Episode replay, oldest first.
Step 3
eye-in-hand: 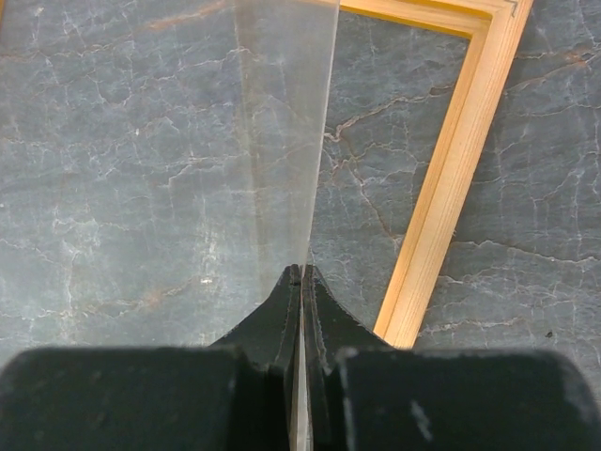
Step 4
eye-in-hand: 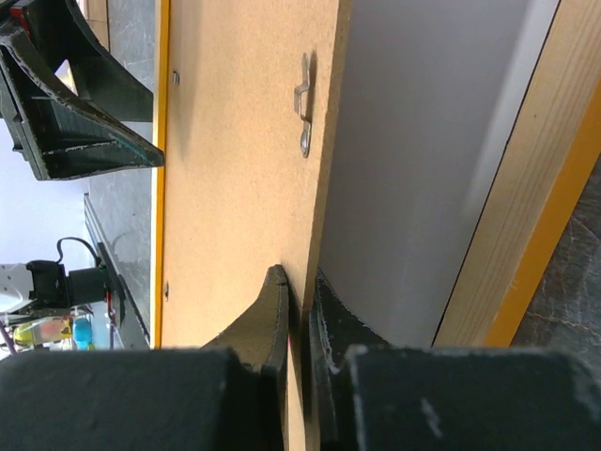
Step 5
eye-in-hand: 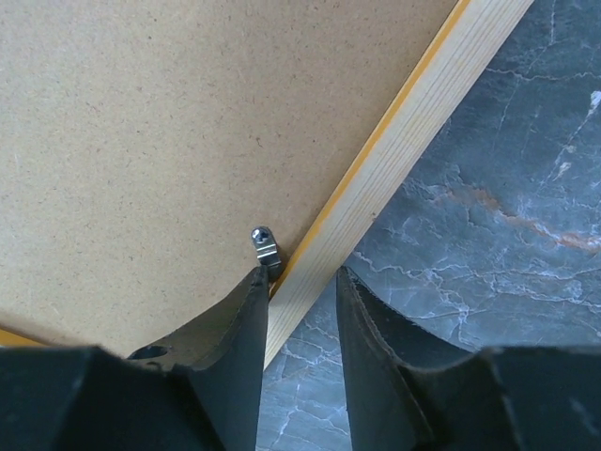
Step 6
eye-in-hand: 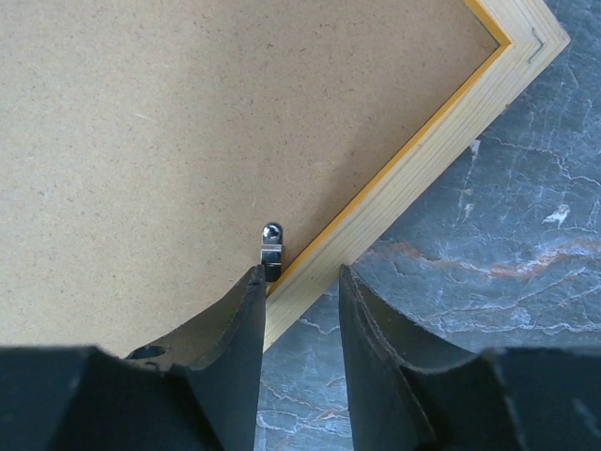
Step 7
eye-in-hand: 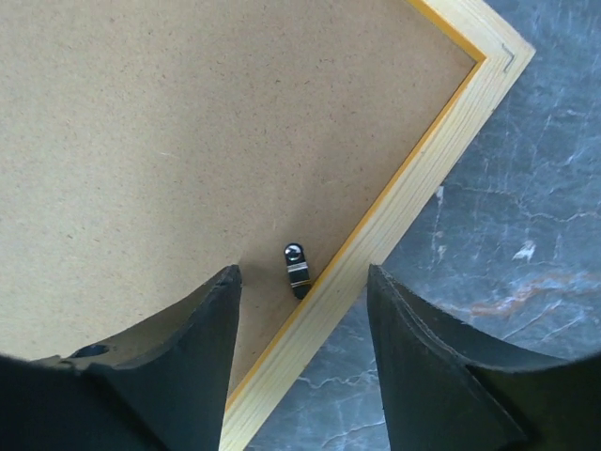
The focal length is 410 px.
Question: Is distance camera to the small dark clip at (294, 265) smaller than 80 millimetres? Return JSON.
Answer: {"value": false}

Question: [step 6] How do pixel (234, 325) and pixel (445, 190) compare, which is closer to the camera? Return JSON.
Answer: {"value": "pixel (234, 325)"}

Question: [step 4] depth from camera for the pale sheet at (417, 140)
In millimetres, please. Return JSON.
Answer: {"value_mm": 151}

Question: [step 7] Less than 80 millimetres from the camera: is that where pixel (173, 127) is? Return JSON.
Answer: {"value": false}

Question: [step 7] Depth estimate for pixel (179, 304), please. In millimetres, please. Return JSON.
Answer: {"value_mm": 104}

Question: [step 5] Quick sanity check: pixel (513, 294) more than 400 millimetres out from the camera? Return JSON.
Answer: {"value": false}

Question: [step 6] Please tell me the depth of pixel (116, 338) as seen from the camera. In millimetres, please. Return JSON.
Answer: {"value_mm": 171}

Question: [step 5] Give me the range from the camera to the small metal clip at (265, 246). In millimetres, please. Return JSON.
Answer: {"value_mm": 156}

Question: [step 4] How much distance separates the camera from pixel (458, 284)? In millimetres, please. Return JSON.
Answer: {"value_mm": 143}

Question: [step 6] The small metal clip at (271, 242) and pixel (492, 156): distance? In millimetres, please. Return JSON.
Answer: {"value_mm": 92}

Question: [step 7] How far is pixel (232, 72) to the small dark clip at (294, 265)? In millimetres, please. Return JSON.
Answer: {"value_mm": 79}

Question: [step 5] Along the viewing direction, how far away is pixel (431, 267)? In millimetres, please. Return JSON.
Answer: {"value_mm": 166}

